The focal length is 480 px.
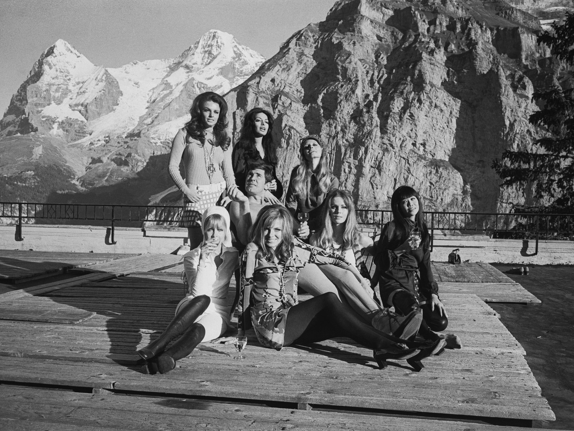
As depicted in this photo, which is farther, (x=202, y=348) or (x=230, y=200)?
(x=230, y=200)

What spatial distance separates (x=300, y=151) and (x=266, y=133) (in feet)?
1.45

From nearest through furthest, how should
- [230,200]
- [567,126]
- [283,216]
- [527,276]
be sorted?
[283,216]
[230,200]
[527,276]
[567,126]

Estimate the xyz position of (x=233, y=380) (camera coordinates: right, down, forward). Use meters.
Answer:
(-0.33, 1.01, 2.92)

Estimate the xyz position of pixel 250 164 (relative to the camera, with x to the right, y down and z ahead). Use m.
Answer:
(-0.35, -0.48, 4.50)

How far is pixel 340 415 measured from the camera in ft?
8.27

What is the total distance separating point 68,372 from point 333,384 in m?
1.67

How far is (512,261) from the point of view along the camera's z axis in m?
11.8

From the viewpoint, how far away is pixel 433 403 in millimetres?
2603

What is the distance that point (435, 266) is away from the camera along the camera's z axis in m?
9.51

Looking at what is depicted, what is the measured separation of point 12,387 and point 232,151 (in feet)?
11.4

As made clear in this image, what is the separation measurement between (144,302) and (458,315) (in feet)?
11.2

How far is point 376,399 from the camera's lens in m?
2.64

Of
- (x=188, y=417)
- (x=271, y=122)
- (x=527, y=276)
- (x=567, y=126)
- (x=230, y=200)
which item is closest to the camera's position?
(x=188, y=417)

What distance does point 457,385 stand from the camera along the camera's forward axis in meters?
2.89

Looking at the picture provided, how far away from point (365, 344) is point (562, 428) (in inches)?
48.6

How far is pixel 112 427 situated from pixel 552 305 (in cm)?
619

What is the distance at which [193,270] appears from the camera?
3.49 metres

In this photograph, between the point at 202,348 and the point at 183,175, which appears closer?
the point at 202,348

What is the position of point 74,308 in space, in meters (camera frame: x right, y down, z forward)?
(-2.19, 0.96, 4.95)

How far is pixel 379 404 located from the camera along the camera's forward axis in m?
2.61

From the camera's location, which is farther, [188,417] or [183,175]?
[183,175]

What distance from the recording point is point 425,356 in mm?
3112
